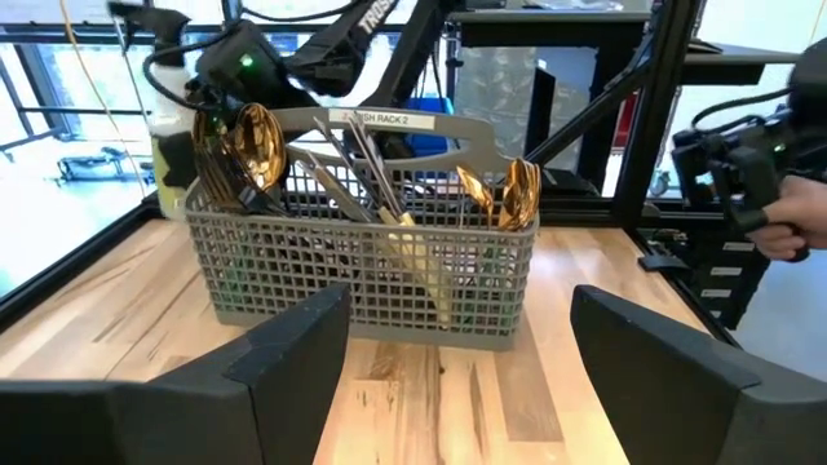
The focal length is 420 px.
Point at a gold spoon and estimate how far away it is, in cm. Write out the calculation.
Position in the image: (474, 186)
Edges: (460, 164), (493, 214)
Apparent size = √((493 - 460)² + (214 - 164)²) = 60 px
True size ≈ 5.9 cm
Distance = focal length · true size / apparent size = 420 · 5.9 / 60 = 41.3 cm
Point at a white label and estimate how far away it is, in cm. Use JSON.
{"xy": [377, 118], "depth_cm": 39.1}
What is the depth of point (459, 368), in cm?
39.2
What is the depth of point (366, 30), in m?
0.497
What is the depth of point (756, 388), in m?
0.057
